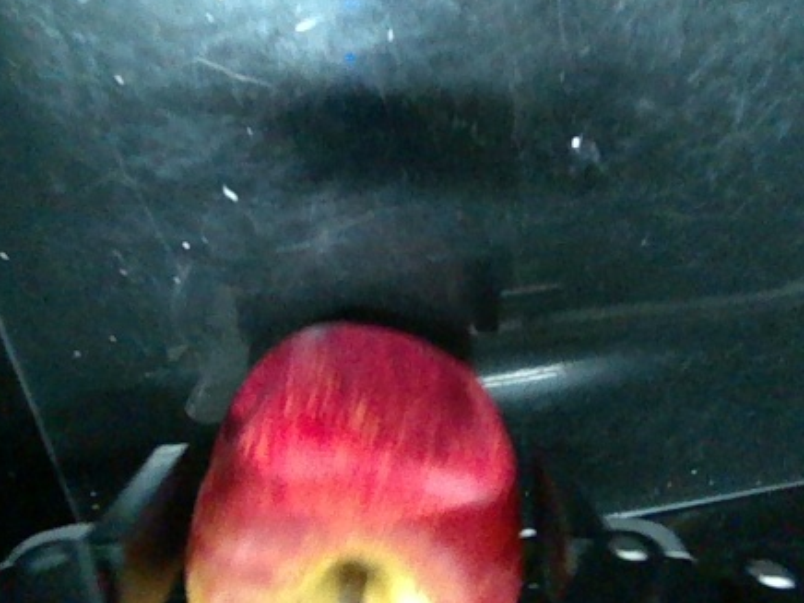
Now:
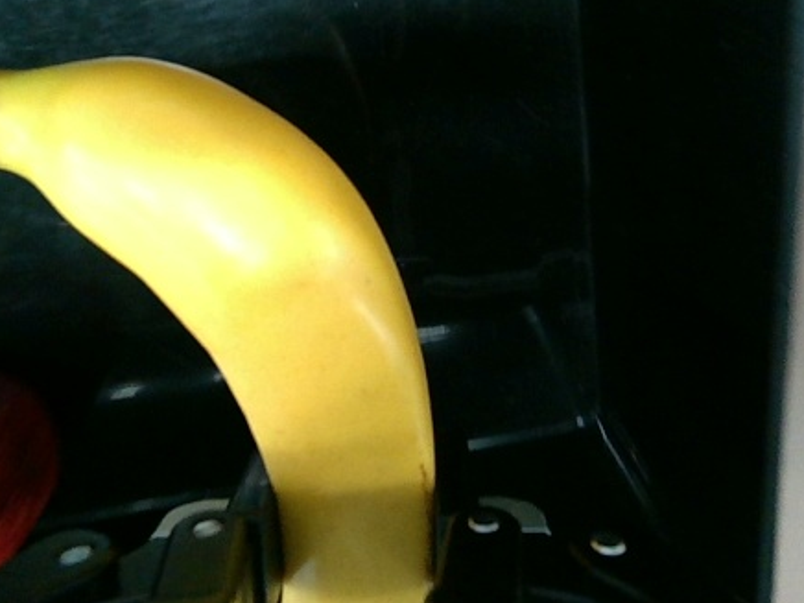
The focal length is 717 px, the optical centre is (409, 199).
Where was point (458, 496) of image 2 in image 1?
on the gripper
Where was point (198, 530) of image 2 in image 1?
on the gripper
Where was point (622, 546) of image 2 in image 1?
on the gripper
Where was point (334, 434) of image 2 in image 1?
out of view
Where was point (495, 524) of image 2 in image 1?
on the gripper
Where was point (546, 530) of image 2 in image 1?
on the gripper
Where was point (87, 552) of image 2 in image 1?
on the gripper
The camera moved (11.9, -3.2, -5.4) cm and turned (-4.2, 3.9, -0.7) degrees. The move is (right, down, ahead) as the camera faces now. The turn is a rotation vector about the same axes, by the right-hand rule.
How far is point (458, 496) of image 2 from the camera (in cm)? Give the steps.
Match in image 1: it moves with the camera, so can't triangulate
Estimated depth ≈ 12.8 cm
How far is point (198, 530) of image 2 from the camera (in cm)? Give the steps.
Match in image 1: it moves with the camera, so can't triangulate
Estimated depth ≈ 11.6 cm
